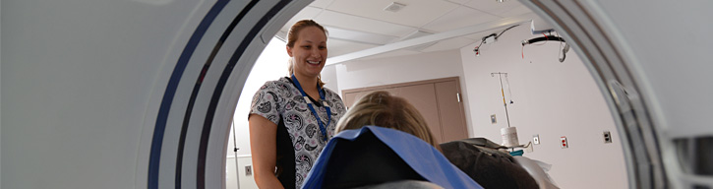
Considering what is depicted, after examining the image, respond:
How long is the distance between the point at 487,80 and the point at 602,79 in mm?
3957

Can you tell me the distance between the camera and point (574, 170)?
324 centimetres

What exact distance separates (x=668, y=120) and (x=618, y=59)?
0.05 metres

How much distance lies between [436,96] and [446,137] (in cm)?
46

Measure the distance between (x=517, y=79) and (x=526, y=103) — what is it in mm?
242

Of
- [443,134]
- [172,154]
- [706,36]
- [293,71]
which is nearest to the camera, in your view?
[706,36]

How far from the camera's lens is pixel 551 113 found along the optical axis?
340 centimetres

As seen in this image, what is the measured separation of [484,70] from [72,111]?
410 cm

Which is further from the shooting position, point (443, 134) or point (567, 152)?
point (443, 134)

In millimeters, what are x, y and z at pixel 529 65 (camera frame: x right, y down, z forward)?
(1538, -258, 3539)

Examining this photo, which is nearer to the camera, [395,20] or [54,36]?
[54,36]

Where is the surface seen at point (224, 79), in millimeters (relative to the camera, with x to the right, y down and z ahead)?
(-149, -17, 452)

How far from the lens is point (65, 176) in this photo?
34 centimetres

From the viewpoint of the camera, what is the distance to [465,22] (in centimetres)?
358

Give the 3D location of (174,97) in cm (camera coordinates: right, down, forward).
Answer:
(-18, 0, 39)

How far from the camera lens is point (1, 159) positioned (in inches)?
13.2

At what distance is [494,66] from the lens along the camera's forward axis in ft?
13.0

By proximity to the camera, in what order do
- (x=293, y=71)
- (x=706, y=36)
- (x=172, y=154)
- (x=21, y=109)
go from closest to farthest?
(x=706, y=36) < (x=21, y=109) < (x=172, y=154) < (x=293, y=71)

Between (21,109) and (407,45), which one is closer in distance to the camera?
(21,109)

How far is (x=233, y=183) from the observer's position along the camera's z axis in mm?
3188

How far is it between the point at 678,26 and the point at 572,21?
0.23 feet

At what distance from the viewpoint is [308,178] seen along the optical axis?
0.57m

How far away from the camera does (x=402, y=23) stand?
346cm
